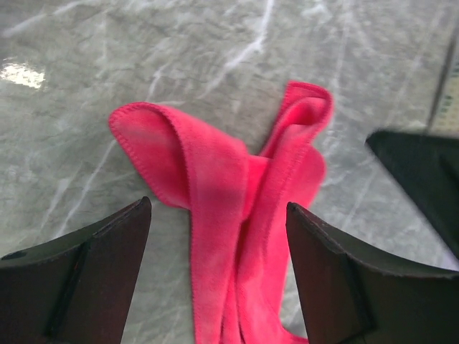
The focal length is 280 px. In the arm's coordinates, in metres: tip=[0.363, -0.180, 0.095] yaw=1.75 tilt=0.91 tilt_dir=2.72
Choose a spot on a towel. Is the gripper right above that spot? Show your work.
Towel: pixel (199, 170)
Going straight down, the gripper lands at: (164, 184)
Gap right in the image ≈ 0.016 m
Gap up in the image ≈ 0.011 m
Image right, in the arm's axes = (cos(yaw), sin(yaw)) = (cos(1.75), sin(1.75)) = (-0.178, 0.984)
Image up, in the arm's axes = (-sin(yaw), cos(yaw)) = (-0.984, -0.178)
Move = gap right * image right + gap up * image up = 0.016 * (-0.178, 0.984) + 0.011 * (-0.984, -0.178) = (-0.014, 0.014) m
Goal = tip + move = (0.363, -0.180) + (-0.014, 0.014) = (0.349, -0.166) m
Length of the move = sqrt((-0.014)^2 + 0.014^2) = 0.01980 m
Lined up (within 0.02 m)? 0.01980 < 0.02, so yes
